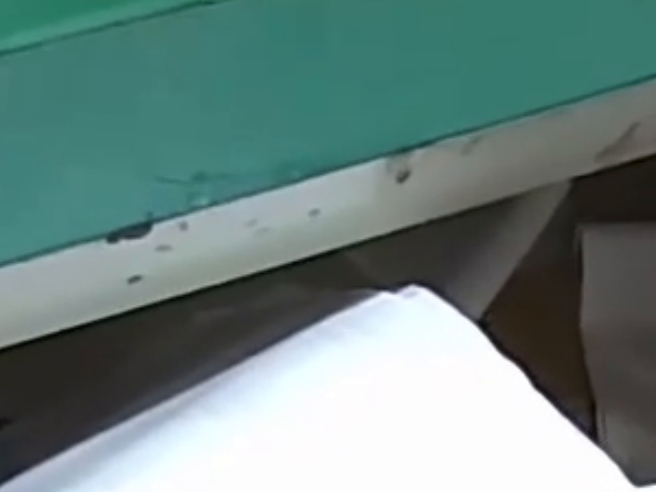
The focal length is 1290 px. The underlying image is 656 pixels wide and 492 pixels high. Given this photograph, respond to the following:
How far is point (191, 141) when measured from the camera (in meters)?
0.30

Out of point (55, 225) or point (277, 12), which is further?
point (277, 12)

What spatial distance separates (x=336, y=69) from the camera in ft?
1.02

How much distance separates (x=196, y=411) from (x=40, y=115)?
8.5 cm

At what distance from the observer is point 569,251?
1.10 m

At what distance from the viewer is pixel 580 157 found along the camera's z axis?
350mm

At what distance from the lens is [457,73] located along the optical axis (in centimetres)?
31.2

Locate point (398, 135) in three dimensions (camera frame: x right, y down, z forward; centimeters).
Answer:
(1.6, -2.6, 30.5)

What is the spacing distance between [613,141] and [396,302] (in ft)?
0.23

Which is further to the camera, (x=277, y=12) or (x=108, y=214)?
(x=277, y=12)

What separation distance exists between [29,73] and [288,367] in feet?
0.32

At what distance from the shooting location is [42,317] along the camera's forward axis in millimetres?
316

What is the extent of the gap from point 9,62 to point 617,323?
33.16 inches

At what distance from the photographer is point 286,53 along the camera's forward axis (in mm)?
312

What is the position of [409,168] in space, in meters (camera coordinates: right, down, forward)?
(0.019, -0.019, 0.314)

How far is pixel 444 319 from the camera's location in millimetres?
332

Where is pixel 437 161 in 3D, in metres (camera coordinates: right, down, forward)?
(0.026, -0.021, 0.316)

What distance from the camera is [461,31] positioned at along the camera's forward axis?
1.047ft

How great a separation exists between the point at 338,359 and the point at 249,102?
0.229 ft

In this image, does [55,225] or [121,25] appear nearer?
[55,225]
